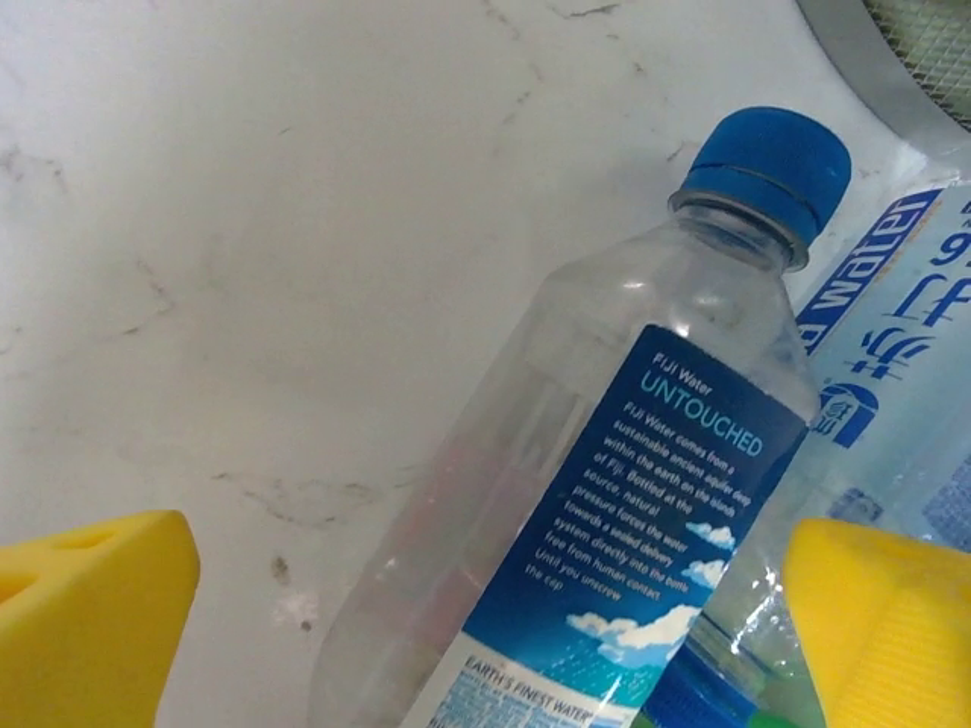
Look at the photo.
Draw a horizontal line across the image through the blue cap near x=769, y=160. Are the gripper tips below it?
yep
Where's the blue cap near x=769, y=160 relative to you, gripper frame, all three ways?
right by 2 inches, up by 2 inches and forward by 2 inches
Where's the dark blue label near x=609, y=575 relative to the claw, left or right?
right
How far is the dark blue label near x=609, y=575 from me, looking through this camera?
about 4 inches
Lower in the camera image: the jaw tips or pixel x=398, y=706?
pixel x=398, y=706
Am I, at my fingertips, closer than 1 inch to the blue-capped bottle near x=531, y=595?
yep
